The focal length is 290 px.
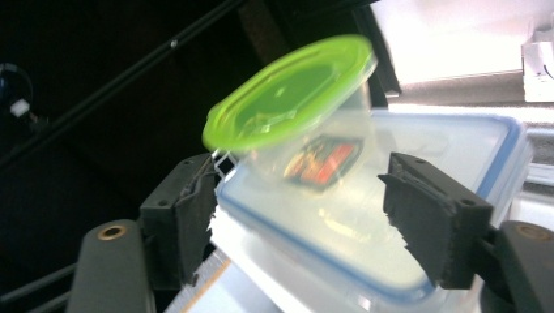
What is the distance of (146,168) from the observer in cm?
117.6

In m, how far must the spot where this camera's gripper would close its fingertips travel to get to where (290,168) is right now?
0.101

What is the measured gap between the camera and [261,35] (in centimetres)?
141.2

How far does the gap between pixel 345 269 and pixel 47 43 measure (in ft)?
3.840

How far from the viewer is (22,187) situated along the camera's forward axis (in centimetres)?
94.1

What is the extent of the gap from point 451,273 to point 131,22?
4.079 feet

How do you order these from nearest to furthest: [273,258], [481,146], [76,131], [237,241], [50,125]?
[481,146] < [273,258] < [237,241] < [50,125] < [76,131]

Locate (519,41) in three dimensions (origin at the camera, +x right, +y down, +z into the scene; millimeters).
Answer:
(1060, -503, 1232)

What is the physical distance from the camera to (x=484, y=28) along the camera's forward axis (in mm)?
1275

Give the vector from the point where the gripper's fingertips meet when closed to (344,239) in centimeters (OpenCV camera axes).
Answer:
(2.6, 3.6, 3.2)

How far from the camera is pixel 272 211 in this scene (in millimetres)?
189

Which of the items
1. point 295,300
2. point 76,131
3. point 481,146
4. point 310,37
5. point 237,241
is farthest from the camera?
point 310,37

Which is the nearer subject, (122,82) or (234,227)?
(234,227)

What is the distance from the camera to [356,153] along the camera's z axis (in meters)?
0.189

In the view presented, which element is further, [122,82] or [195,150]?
[195,150]

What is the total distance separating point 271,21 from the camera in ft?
4.700

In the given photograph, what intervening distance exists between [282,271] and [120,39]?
1110 mm

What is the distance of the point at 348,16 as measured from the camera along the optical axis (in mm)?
1327

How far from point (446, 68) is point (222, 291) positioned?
160.1cm

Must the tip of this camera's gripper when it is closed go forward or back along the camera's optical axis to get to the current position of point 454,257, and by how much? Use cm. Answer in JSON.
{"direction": "back", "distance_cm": 4.1}

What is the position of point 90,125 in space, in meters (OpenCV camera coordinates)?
(-0.677, -0.111, 1.029)

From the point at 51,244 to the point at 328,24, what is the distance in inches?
58.09

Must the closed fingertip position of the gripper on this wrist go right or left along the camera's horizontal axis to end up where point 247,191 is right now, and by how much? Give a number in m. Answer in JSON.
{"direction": "left", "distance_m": 0.031}

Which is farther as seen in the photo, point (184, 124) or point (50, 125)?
point (184, 124)

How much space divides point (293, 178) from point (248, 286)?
0.376 meters

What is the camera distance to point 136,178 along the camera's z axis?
1164mm

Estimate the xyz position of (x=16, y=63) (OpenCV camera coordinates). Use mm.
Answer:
(-801, -287, 870)
